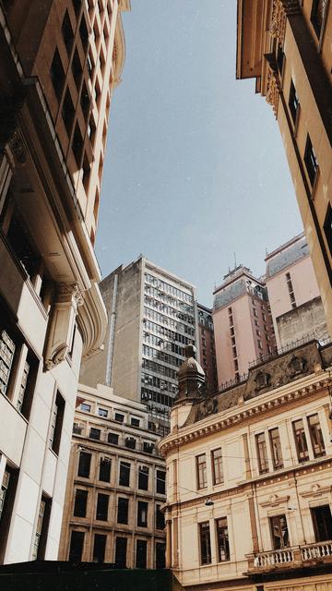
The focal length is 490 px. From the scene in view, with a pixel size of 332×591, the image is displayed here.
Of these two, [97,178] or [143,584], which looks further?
[97,178]

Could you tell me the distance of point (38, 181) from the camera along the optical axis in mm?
14867

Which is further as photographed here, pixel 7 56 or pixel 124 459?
pixel 124 459

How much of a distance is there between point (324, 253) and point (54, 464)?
37.5 feet

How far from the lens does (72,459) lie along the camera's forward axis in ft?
173

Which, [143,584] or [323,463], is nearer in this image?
[143,584]

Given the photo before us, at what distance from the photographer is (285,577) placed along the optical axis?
26234 millimetres

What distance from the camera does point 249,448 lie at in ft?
105

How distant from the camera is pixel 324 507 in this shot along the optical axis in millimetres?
26766

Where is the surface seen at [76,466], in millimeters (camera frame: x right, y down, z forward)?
(-9652, 18363, 52250)

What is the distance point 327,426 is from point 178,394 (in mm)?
15792

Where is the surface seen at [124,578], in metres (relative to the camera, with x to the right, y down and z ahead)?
(-0.49, 3.34, 5.75)

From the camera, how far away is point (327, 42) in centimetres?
1462

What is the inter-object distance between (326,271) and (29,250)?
9.95 meters

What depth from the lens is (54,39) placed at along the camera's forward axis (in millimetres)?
17547

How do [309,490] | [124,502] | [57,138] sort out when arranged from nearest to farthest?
[57,138] < [309,490] < [124,502]

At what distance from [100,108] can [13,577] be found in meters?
23.2

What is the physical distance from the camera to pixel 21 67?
14062 mm

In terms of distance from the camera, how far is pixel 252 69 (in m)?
23.4

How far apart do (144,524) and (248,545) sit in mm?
29333

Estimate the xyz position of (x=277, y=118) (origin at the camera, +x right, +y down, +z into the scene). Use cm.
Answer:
(514, -817, 2252)

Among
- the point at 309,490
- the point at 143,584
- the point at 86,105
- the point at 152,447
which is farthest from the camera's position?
the point at 152,447

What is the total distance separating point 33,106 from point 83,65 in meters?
8.84
